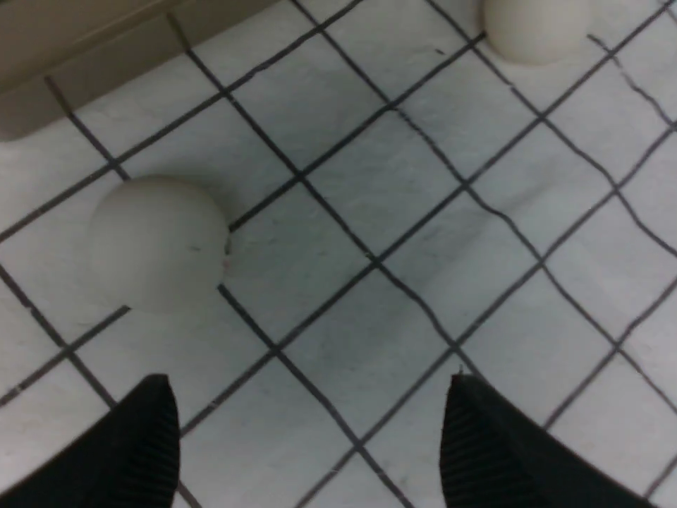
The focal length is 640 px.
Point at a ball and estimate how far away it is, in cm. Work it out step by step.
Pixel: (158, 231)
Edge pixels: (88, 236), (225, 252)
Apparent size = √((225 - 88)² + (252 - 236)²) = 138 px
True size ≈ 4.0 cm
Distance from the camera = focal length · true size / apparent size = 640 · 4.0 / 138 = 18.6 cm
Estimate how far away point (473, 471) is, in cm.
10.2
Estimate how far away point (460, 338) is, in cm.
22.0
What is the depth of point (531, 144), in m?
0.258
